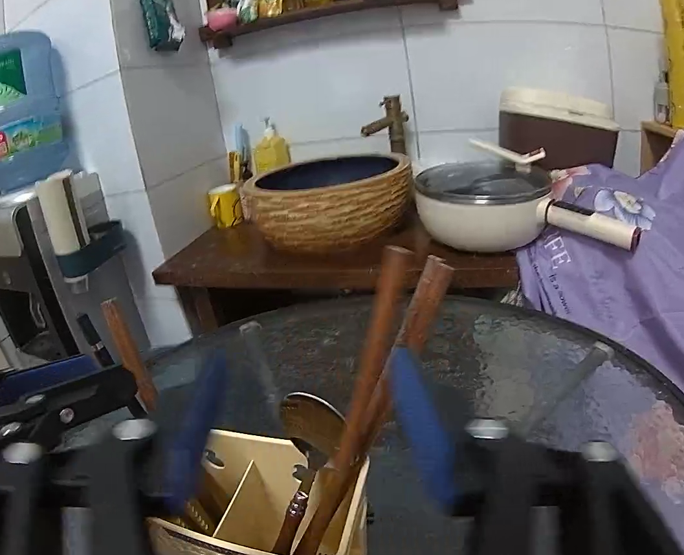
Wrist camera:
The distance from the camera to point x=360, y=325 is 23 inches.
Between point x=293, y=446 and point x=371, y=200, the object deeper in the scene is point x=371, y=200.
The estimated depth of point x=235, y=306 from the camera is 39 inches.
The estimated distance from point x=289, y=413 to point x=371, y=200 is 24 inches.
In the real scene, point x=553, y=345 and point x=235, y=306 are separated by 30 inches, point to point.
